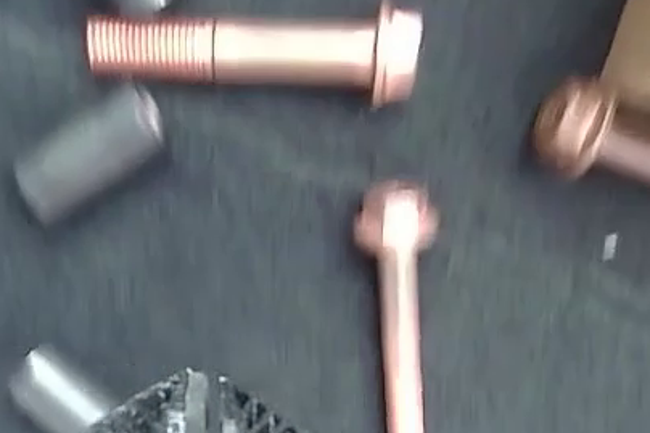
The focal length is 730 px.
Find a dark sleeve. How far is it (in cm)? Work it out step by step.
Location: (53, 390)
Opposite edges: (35, 422), (76, 372)
Apparent size = √((76 - 35)² + (422 - 372)²) = 65 px
Real size ≈ 1.7 cm
Distance from the camera = focal length · real size / apparent size = 730 · 1.7 / 65 = 19.1 cm
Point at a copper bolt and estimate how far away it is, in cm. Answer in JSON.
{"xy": [399, 324], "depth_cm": 19.0}
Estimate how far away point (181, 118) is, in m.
0.18
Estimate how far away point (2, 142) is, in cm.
18.3
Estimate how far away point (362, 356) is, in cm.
20.1
